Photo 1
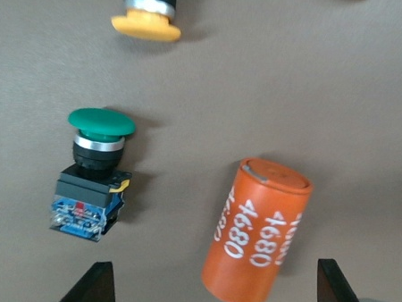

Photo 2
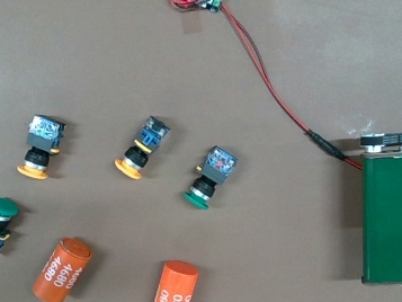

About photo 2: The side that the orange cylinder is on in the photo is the left.
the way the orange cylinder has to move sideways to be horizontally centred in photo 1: left.
